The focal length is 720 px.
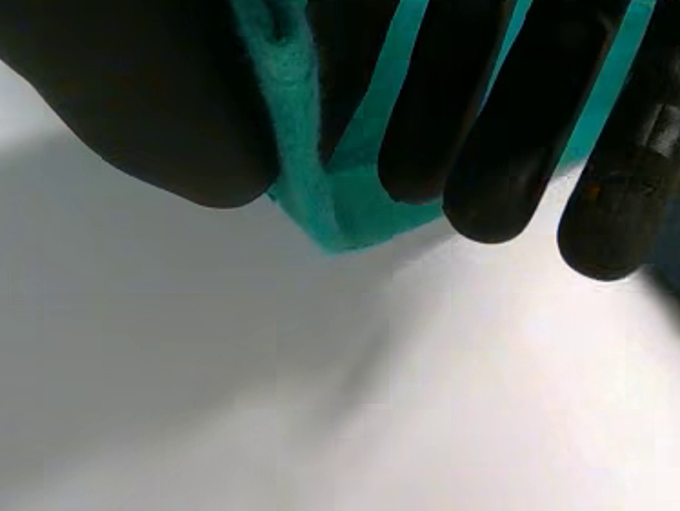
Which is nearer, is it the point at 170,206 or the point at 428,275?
the point at 170,206

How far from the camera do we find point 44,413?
0.525 ft

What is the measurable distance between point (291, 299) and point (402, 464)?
58mm

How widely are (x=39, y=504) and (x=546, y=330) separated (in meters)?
0.18

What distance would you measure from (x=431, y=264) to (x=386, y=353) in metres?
0.04

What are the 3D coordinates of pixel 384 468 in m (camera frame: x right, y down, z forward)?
(0.013, 0.061, 0.204)

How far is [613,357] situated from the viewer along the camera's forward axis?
0.28 meters

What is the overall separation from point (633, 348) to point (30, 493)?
0.756ft

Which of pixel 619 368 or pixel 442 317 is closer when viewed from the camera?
pixel 442 317

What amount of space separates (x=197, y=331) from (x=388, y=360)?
61 mm

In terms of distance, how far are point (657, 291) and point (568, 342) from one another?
0.238ft

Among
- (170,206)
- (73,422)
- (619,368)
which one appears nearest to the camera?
(73,422)

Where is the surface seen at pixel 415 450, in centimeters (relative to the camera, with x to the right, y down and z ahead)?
(2.3, 5.8, 21.1)

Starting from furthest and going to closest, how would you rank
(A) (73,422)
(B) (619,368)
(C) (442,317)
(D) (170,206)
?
1. (B) (619,368)
2. (C) (442,317)
3. (D) (170,206)
4. (A) (73,422)

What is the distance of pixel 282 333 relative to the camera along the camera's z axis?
20.0 cm

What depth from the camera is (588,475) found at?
0.818 ft

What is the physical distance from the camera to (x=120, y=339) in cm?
17.5

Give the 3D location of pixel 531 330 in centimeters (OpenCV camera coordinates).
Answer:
(7.0, 2.7, 25.7)

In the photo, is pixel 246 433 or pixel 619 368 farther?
pixel 619 368

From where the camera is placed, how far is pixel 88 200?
7.14 inches

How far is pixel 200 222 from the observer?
0.20 metres

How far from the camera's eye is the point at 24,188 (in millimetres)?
174

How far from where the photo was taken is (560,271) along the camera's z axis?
278 millimetres
